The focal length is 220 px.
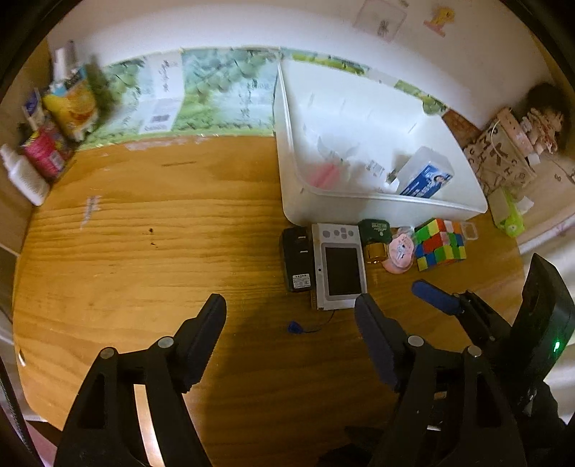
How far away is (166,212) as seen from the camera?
221 mm

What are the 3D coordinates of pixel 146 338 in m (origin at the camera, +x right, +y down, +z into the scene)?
(-0.141, 0.098, 0.170)

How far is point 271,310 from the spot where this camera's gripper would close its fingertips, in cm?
8.7

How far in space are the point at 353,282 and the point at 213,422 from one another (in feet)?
0.67

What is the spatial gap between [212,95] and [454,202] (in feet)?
1.48

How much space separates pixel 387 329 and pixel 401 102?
408 millimetres

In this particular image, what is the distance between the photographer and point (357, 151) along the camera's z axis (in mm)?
314

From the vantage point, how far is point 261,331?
0.20 metres

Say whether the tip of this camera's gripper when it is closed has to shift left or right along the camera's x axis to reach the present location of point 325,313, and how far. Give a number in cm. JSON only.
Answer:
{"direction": "right", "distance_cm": 3.9}

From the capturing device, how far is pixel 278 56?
0.25 metres

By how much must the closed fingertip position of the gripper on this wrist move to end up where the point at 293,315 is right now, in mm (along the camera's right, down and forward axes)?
(5, 40, 81)

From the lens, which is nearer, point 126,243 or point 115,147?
point 126,243

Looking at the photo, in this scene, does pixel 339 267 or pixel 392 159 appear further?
pixel 392 159

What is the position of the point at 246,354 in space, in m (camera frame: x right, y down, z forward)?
(-0.040, 0.109, 0.189)

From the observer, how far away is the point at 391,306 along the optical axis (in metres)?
0.24

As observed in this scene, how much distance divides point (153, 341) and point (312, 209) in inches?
7.95

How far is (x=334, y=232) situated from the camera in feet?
0.74

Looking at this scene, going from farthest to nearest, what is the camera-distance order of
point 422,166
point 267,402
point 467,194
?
point 467,194 > point 422,166 > point 267,402

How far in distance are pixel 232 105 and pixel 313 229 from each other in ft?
0.82

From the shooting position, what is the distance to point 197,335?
78 millimetres

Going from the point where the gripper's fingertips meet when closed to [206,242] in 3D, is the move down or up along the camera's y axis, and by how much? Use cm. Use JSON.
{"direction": "up", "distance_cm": 3.2}

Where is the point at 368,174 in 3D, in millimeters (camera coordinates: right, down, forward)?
(90, -74, 228)

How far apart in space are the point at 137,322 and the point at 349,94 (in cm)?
43.6

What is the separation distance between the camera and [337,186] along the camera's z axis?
268 mm

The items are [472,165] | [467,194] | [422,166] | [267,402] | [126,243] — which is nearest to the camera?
[267,402]

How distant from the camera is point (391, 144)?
0.35 metres
